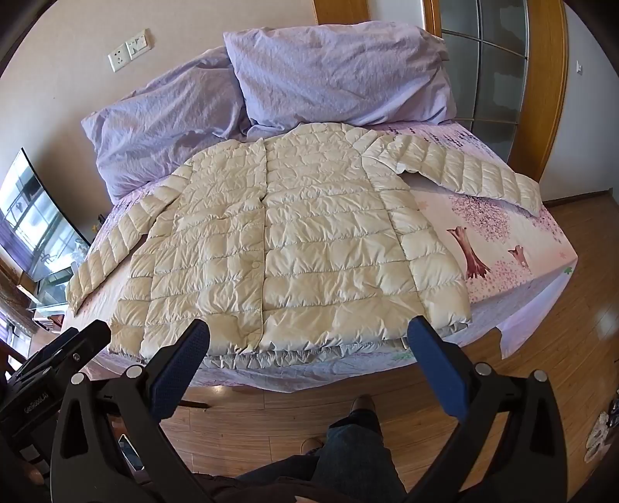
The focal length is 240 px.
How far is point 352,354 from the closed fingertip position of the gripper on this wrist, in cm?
15.4

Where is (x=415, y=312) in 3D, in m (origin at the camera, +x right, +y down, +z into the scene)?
(0.116, 0.067, 0.235)

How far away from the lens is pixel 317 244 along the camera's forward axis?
12.49 inches

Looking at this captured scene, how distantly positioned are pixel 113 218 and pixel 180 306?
0.544m

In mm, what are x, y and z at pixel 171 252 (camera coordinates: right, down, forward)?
(-232, 1, 355)

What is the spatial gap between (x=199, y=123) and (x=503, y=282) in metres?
0.748

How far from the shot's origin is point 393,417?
72.4cm

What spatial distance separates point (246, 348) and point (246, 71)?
2.026 ft

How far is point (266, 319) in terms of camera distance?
0.867 feet

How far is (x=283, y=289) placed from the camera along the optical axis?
0.923 ft

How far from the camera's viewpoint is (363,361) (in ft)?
0.935

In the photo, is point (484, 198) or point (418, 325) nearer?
point (418, 325)

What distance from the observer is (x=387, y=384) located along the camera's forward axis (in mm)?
817

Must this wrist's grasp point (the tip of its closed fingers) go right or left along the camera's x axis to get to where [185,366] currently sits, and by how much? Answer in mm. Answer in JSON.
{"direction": "left", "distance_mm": 54}

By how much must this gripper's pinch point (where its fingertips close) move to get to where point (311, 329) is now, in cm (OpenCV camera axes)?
(0.2, 4.5, 11.2)

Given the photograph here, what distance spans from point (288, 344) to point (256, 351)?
0.038 meters

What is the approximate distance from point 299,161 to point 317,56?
28.8 centimetres

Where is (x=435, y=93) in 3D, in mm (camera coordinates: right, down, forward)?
(360, -451, 498)

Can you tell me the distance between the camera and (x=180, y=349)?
0.273ft

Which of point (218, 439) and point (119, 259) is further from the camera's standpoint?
point (218, 439)

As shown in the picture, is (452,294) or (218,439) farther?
(218,439)

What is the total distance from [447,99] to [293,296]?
68.8cm

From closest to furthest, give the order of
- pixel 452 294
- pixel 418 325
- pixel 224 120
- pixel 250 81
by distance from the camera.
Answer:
pixel 418 325 → pixel 452 294 → pixel 250 81 → pixel 224 120

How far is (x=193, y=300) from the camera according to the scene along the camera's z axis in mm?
297

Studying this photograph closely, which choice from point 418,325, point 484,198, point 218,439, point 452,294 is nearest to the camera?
point 418,325

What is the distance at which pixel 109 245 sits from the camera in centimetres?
44.5

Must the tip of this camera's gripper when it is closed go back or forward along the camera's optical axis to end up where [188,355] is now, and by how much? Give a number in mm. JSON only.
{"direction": "back", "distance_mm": 41}
